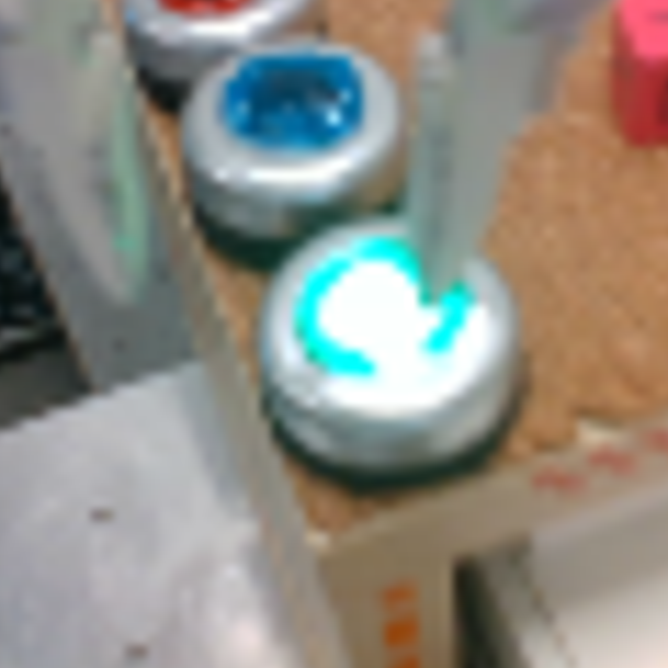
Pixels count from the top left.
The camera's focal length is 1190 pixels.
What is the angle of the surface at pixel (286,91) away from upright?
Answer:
81°
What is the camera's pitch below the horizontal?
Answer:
54°
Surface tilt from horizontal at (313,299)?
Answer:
7°
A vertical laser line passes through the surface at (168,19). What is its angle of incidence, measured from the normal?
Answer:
20°
